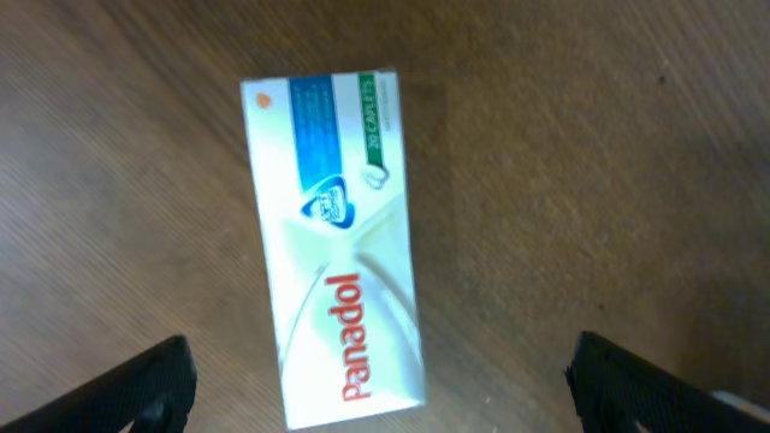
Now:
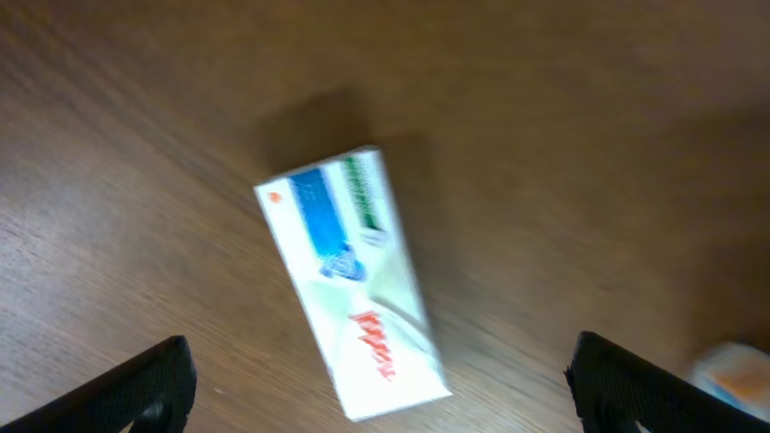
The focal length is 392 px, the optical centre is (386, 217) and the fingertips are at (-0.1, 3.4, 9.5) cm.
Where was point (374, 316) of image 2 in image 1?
[356, 282]
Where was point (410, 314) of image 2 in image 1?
[400, 285]
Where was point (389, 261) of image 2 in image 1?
[387, 210]
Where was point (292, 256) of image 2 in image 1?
[268, 185]
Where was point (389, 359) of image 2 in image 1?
[360, 343]
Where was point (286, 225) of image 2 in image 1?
[271, 141]
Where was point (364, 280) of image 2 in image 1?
[353, 230]
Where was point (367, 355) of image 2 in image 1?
[335, 334]
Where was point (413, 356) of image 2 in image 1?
[392, 344]
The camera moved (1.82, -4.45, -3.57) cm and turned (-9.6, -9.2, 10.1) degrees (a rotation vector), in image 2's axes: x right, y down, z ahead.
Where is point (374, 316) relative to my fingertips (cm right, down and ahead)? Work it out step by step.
Match in image 1: (356, 282)
Lens distortion: small
Corrected for the turn = (356, 282) rotated by (9.6, 9.2, -10.1) degrees = (425, 215)
Disparity in y = 215 - 316 = -101 px
Pixels from centre = 215 - 217 = -2 px
Depth = (focal length * move down - pixels from centre * move ahead) / disparity = (392 * (-4.45) - (-2) * (-3.57)) / (-101) = (-1744.4 - 7.14) / (-101) = -1751.54 / (-101) = 17.3 cm
Right of the camera = (x - centre x) * depth / focal length = (374 - 386) * 17.3 / 392 = -0.5 cm
Down from the camera = (y - centre y) * depth / focal length = (316 - 217) * 17.3 / 392 = 4.4 cm
From the fingertips = (right, down, depth) - fingertips = (-0.5, 4.4, 17.3) - (-0.1, 3.4, 9.5) = (-0.4, 1.0, 7.8) cm
Would closing now pinch that exact spot? no
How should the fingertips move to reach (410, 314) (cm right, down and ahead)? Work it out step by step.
Match in image 1: (400, 285)
Lens distortion: small
Corrected for the turn = (400, 285) rotated by (9.6, 9.2, -10.1) degrees = (469, 210)
Disparity in y = 210 - 314 = -104 px
Pixels from centre = 210 - 217 = -7 px
Depth = (focal length * move down - pixels from centre * move ahead) / disparity = (392 * (-4.45) - (-7) * (-3.57)) / (-104) = (-1744.4 - 24.99) / (-104) = -1769.39 / (-104) = 17.0 cm
Right of the camera = (x - centre x) * depth / focal length = (410 - 386) * 17.0 / 392 = 1.0 cm
Down from the camera = (y - centre y) * depth / focal length = (314 - 217) * 17.0 / 392 = 4.2 cm
From the fingertips = (right, down, depth) - fingertips = (1.0, 4.2, 17.0) - (-0.1, 3.4, 9.5) = (1.1, 0.8, 7.5) cm
Would closing now pinch that exact spot? no
